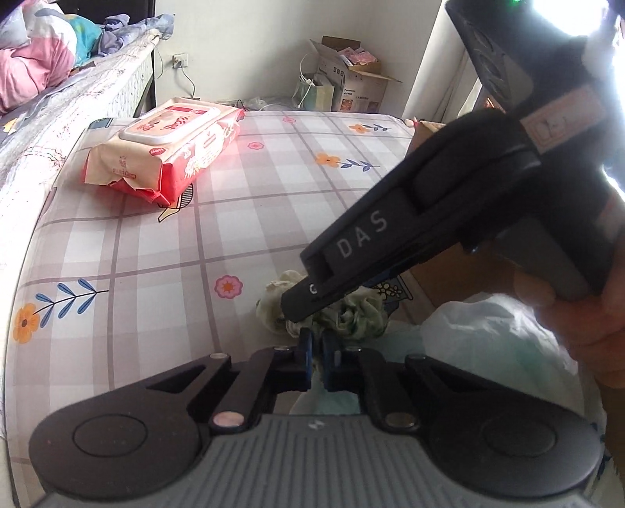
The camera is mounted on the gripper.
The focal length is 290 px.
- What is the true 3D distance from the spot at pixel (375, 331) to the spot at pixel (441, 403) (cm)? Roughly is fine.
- Around 10 centimetres
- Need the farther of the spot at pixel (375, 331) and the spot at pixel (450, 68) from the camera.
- The spot at pixel (450, 68)
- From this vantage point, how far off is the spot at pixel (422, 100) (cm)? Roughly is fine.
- Around 138 centimetres
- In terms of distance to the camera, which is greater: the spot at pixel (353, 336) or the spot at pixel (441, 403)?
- The spot at pixel (353, 336)
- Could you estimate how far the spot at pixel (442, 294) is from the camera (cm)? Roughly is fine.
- Around 23 centimetres
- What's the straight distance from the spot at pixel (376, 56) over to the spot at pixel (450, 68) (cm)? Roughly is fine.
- Around 48 centimetres
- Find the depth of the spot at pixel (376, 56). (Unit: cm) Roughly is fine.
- Around 144 centimetres
